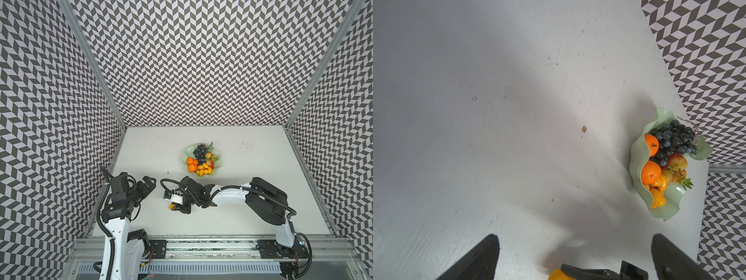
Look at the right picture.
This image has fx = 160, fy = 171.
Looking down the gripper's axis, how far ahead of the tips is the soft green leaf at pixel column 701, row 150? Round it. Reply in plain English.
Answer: Something like 0.25 m.
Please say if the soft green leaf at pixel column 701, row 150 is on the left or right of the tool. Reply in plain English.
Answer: Right, that's it.
